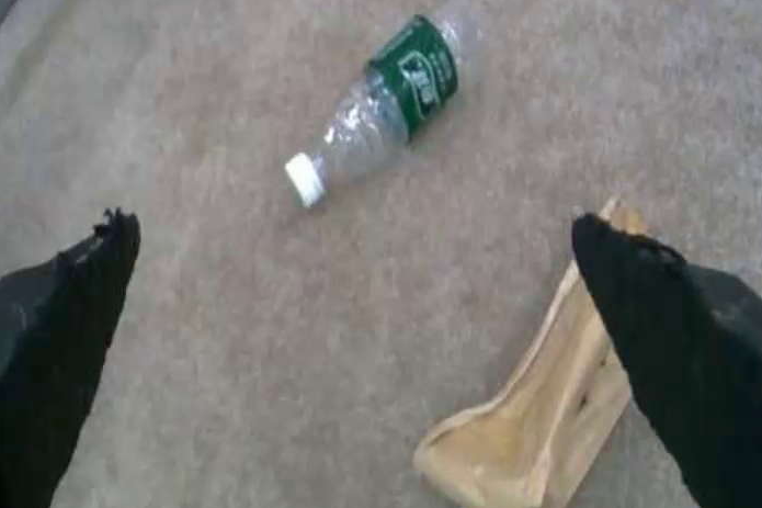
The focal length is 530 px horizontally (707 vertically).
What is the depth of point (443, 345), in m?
0.365
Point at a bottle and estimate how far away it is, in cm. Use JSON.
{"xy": [429, 61], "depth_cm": 40.8}
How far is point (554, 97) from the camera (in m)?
0.432
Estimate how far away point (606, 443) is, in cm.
31.1
